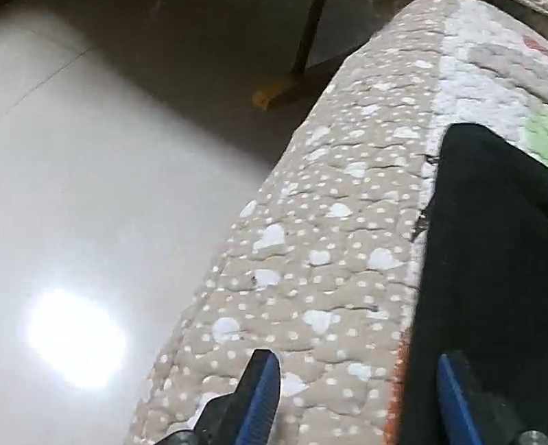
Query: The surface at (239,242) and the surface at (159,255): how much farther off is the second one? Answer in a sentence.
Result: The surface at (159,255) is 312 mm farther back.
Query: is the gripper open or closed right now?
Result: it's open
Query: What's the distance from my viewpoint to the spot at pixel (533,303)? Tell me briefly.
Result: Close to 140 mm.
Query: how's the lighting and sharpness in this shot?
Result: it's a bit soft and blurry, with a bright glare spot on the floor and a darker shadow near the top.
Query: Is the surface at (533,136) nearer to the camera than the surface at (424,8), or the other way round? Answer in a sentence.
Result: The closer one is the surface at (533,136).
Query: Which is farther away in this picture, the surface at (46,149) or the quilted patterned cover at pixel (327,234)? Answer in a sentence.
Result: My answer is the surface at (46,149).
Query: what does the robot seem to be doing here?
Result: it seems to be handling or folding a dark piece of fabric laid on a bed.
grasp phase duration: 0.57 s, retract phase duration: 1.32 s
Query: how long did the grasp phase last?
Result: 0.57 s
